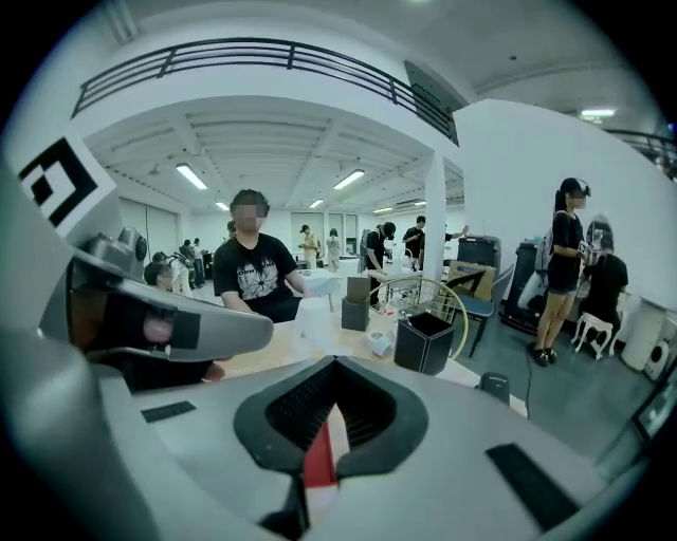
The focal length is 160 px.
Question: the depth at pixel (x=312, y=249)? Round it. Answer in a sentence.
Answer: Its depth is about 3.6 metres.

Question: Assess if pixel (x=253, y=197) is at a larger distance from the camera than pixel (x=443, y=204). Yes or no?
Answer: no

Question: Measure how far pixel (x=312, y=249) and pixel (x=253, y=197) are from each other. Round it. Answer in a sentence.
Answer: My estimate is 2.8 metres.

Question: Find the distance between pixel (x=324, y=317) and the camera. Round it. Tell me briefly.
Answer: 0.4 metres or so.

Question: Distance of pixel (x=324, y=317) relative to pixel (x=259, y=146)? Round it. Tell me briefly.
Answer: Roughly 2.9 metres.

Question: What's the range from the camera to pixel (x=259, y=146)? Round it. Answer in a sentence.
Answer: It's 2.0 metres away.

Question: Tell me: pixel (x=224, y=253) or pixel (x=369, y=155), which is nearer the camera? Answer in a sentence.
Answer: Pixel (x=224, y=253) is closer to the camera.

